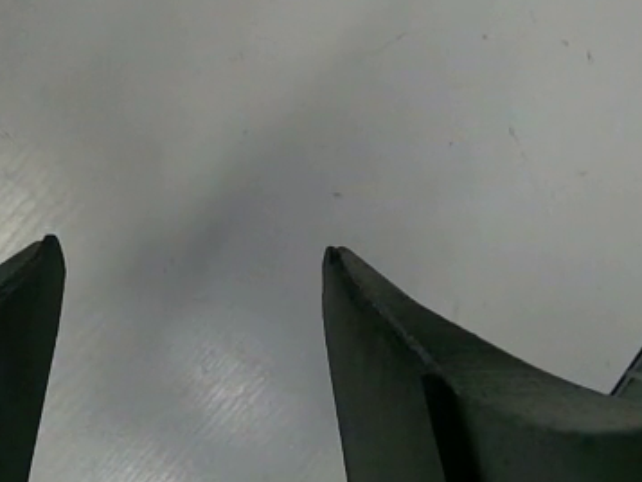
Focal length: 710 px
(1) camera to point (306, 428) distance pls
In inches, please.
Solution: 12.7 in.
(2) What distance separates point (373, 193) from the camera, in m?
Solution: 0.332 m.
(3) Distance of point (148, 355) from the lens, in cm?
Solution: 30.2 cm.
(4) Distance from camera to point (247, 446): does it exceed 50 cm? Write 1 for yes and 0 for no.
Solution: 0
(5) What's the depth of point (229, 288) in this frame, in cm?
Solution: 31.3 cm.
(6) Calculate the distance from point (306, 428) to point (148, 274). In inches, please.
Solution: 3.9 in.
